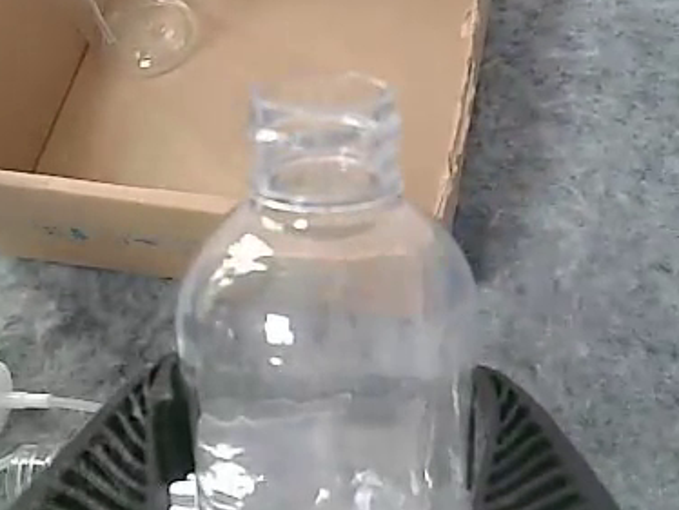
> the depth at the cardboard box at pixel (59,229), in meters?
0.250
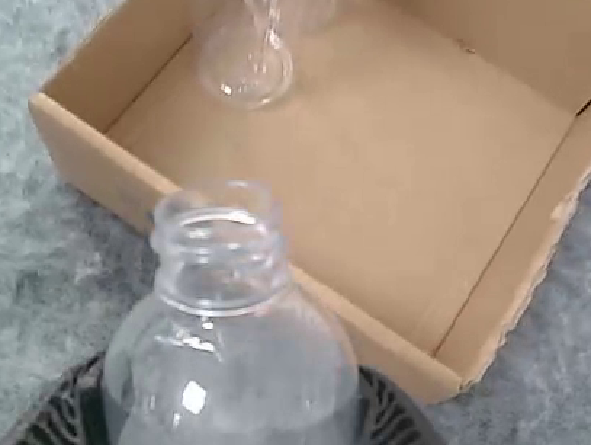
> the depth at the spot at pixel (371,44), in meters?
0.297
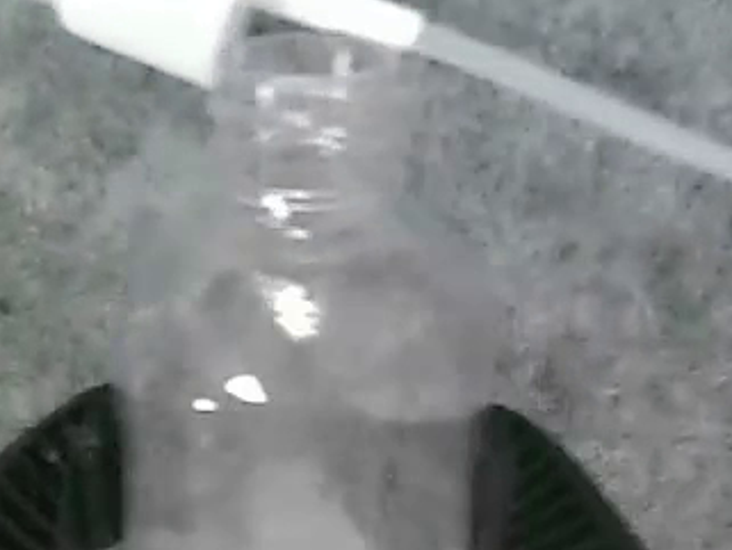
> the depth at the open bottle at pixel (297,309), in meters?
0.119
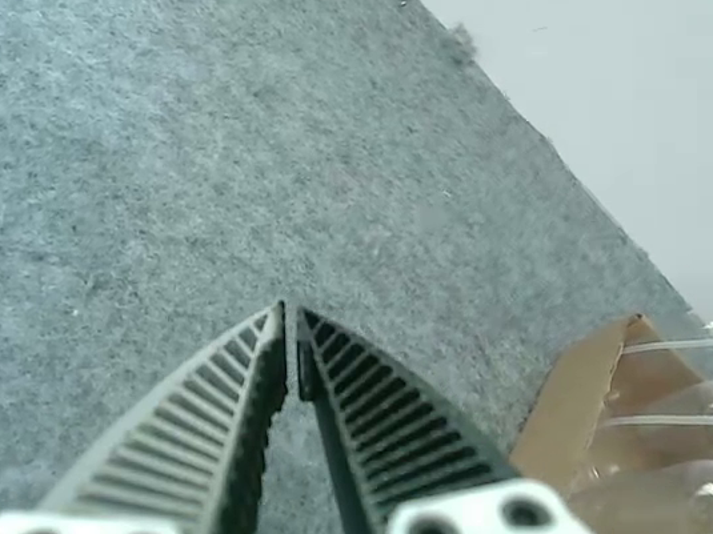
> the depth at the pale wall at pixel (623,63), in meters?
0.401
